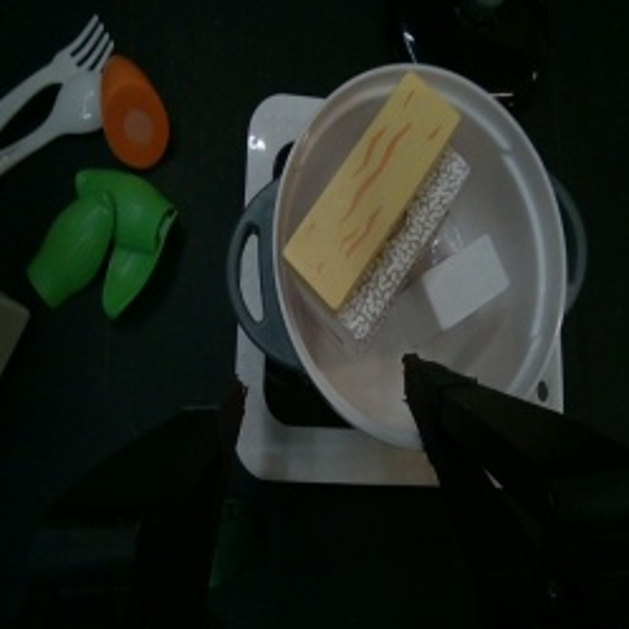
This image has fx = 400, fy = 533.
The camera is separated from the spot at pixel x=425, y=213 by 0.182 m.
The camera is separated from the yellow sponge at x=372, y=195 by 0.173 m.
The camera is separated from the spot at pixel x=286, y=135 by 0.263 m.
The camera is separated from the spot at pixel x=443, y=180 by 0.185 m.
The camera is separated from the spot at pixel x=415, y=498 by 0.259 m.
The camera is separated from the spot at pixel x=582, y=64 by 0.322 m.
